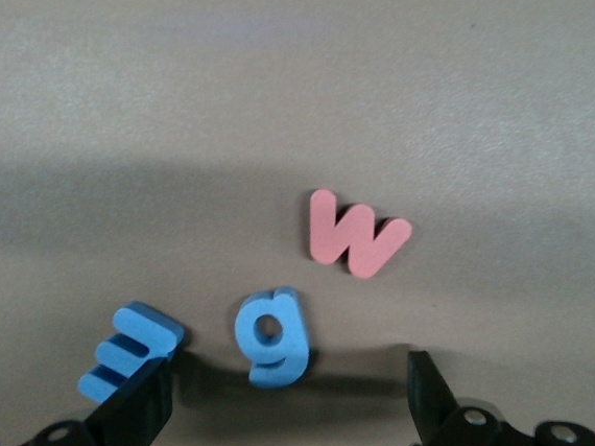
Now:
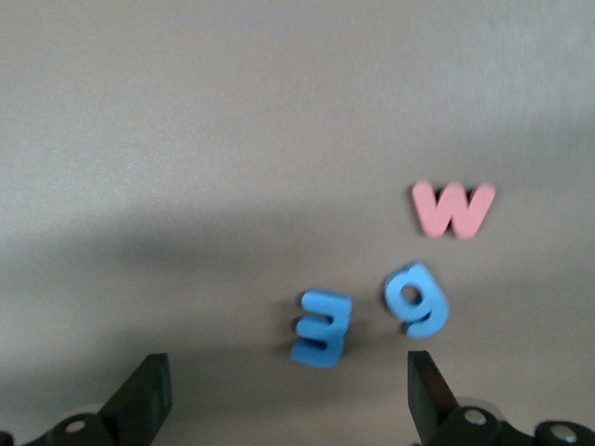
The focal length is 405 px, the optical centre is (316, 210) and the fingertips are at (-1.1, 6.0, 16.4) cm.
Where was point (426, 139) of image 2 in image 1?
[350, 139]
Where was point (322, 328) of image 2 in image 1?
[128, 357]
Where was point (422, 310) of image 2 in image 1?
[274, 354]
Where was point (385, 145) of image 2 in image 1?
[299, 127]
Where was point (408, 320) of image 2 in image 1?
[254, 361]
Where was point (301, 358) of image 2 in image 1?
[85, 390]
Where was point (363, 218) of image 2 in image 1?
[240, 213]
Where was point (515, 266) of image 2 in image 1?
[406, 331]
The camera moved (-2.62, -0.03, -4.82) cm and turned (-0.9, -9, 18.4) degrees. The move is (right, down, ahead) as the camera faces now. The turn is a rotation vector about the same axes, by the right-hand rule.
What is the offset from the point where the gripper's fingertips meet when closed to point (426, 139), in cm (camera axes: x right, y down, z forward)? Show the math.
Same point in image 1: (350, 139)
Lens distortion: small
With the camera's turn undone = (350, 139) rotated by (0.9, 9, -18.4) degrees = (388, 113)
Parallax in x = 388 − 426 = -38 px
Pixels from centre = 388 − 316 = 72 px
Depth = (focal length × move right − pixels from centre × move ahead) / parallax = (405 × (-2.62) − 72 × (-4.82)) / (-38) = (-1061.1 − (-347.04)) / (-38) = -714.06 / (-38) = 18.8 cm
Right of the camera = (x − centre x) × depth / focal length = (426 − 316) × 18.8 / 405 = 5.1 cm
Down from the camera = (y − centre y) × depth / focal length = (139 − 210) × 18.8 / 405 = -3.3 cm
Offset = (right, down, depth) − fingertips = (5.1, -3.3, 18.8) − (-1.1, 6.0, 16.4) = (6.2, -9.3, 2.4) cm
Would the fingertips close on that exact spot? no
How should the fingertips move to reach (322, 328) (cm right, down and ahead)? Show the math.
Same point in image 1: (128, 357)
Lens distortion: small
With the camera's turn undone = (128, 357) rotated by (0.9, 9, -18.4) degrees = (251, 382)
Parallax in x = 251 − 322 = -71 px
Pixels from centre = 251 − 316 = -65 px
Depth = (focal length × move right − pixels from centre × move ahead) / parallax = (405 × (-2.62) − (-65) × (-4.82)) / (-71) = (-1061.1 − 313.3) / (-71) = -1374.4 / (-71) = 19.4 cm
Right of the camera = (x − centre x) × depth / focal length = (322 − 316) × 19.4 / 405 = 0.3 cm
Down from the camera = (y − centre y) × depth / focal length = (328 − 210) × 19.4 / 405 = 5.7 cm
Offset = (right, down, depth) − fingertips = (0.3, 5.7, 19.4) − (-1.1, 6.0, 16.4) = (1.4, -0.3, 3.0) cm
Would the fingertips close on that exact spot? no
